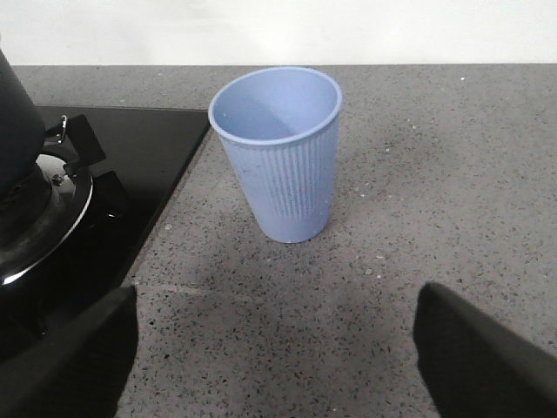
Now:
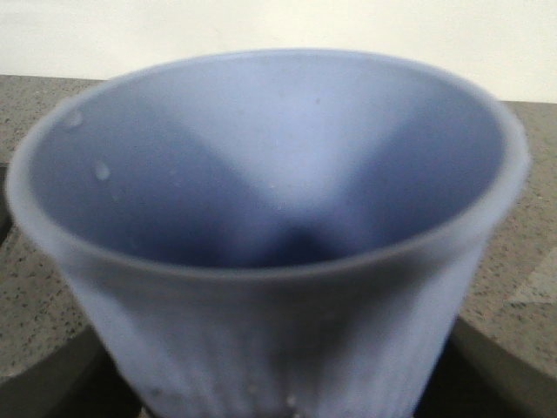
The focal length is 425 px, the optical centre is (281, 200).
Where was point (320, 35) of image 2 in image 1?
[393, 21]
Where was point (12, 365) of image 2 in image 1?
[202, 201]
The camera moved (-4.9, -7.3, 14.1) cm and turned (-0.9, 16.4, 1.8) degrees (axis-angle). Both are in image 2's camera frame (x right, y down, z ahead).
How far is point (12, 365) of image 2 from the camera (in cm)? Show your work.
In image 1: (202, 201)
Lens distortion: small
Without the rotation = (202, 201) rotated by (0.9, -16.4, -1.8) degrees = (65, 199)
Parallax in y = 199 - 365 = -166 px
Pixels from centre = 199 - 200 = -1 px
Depth = (focal length * move down - pixels from centre * move ahead) / parallax = (425 * (-7.3) - (-1) * 14.1) / (-166) = (-3102.5 - (-14.1)) / (-166) = -3088.4 / (-166) = 18.6 cm
